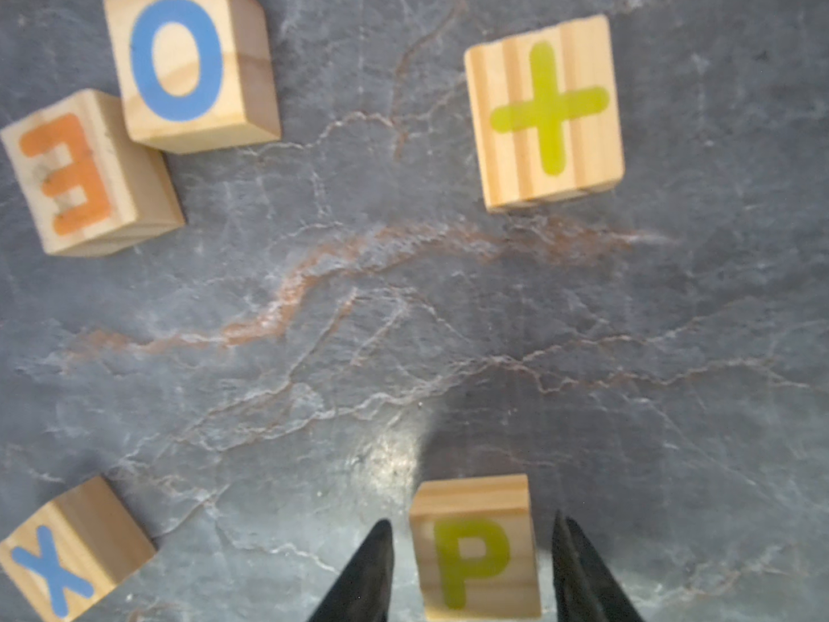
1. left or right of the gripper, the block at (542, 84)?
right
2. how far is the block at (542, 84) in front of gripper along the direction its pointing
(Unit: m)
0.027
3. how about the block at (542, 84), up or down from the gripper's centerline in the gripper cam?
up
